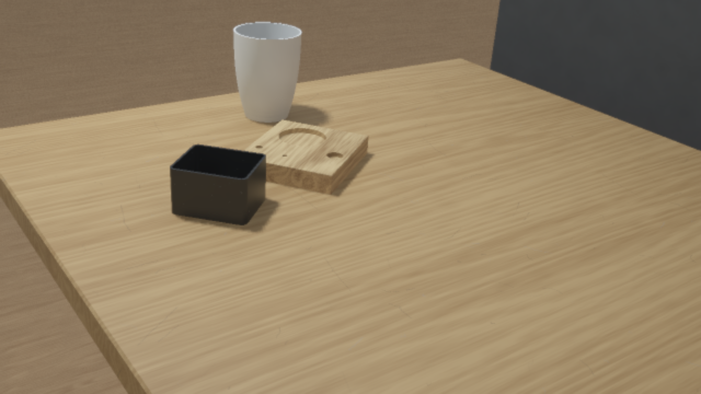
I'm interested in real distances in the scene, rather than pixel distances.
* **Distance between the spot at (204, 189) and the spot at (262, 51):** 24.0 cm
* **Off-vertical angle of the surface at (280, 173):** 0 degrees
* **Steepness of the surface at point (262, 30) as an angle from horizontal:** 90 degrees
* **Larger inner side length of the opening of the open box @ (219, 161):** 6.7 cm
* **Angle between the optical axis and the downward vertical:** 64 degrees
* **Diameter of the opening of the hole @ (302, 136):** 5.0 cm
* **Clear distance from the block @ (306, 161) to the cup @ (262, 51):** 4.0 cm
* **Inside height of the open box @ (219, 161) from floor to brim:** 4.2 cm
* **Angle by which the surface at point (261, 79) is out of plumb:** 6 degrees
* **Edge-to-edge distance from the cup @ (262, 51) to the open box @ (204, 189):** 17.3 cm
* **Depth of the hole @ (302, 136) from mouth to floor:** 0.6 cm
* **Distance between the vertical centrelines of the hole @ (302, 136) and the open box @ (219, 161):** 14.3 cm
